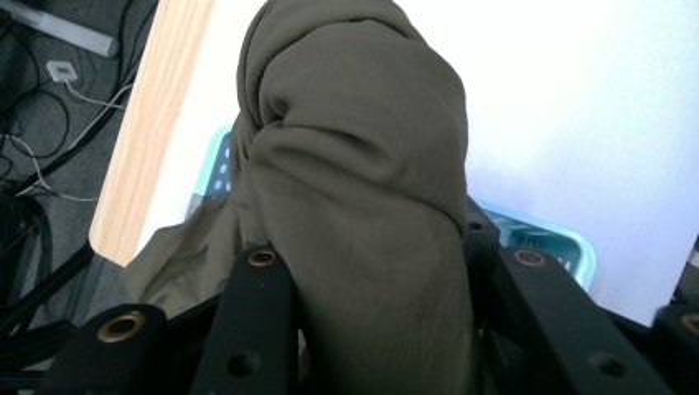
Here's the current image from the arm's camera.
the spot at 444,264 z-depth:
7.2 centimeters
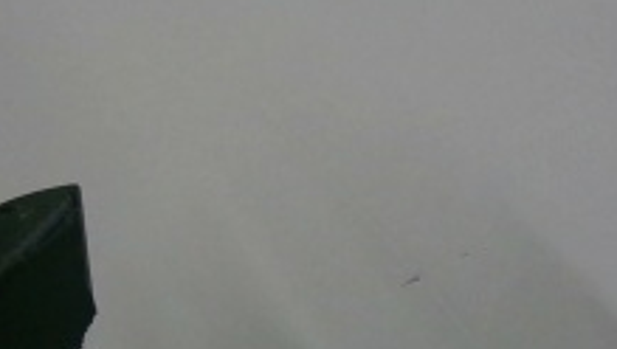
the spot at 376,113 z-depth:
22.4 centimeters
